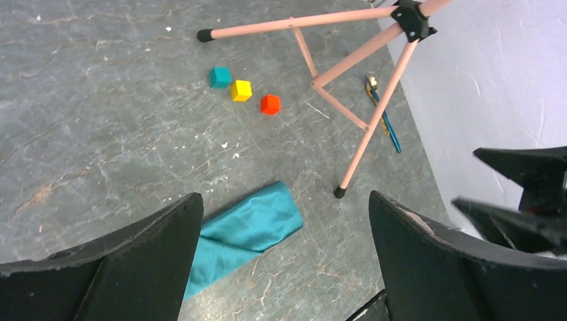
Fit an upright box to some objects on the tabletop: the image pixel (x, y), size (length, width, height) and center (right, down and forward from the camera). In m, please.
- teal cube: [220, 77], [0.028, 0.027, 0.026], [-0.106, -0.132, 0.467] m
- yellow cube: [241, 90], [0.028, 0.027, 0.026], [-0.073, -0.114, 0.485] m
- red cube: [270, 104], [0.027, 0.026, 0.026], [-0.025, -0.096, 0.513] m

